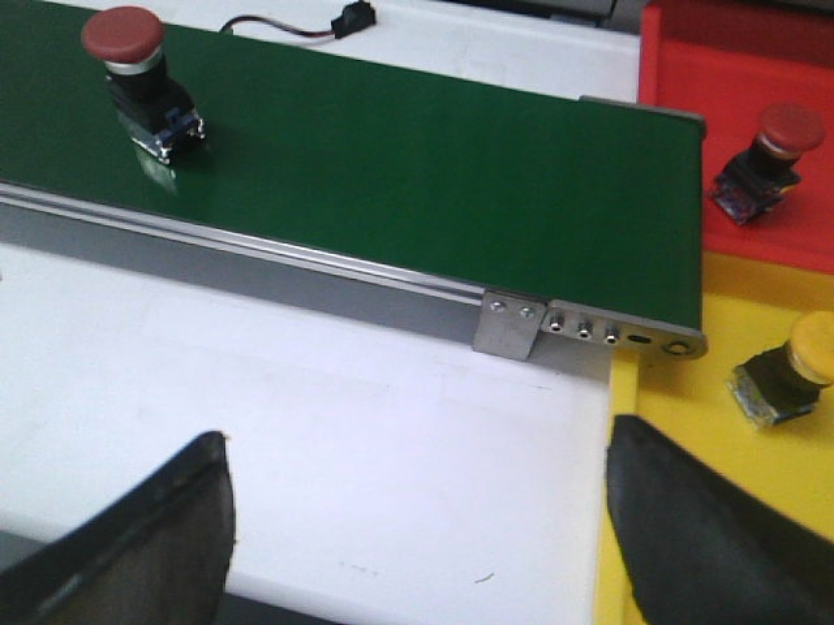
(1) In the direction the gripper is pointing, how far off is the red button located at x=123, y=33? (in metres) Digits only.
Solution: 0.236
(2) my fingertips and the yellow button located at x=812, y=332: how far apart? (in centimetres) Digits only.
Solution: 27.2
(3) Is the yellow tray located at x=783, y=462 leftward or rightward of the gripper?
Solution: right
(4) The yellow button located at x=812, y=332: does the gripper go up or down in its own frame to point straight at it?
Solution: down
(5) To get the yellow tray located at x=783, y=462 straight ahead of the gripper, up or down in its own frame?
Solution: down
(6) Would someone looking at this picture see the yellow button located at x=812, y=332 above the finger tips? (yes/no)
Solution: yes
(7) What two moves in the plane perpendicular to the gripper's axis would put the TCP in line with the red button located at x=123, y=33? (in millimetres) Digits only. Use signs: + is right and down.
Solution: -139, -82
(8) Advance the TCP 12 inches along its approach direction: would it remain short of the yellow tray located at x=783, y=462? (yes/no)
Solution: no
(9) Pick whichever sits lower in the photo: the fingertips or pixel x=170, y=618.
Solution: pixel x=170, y=618
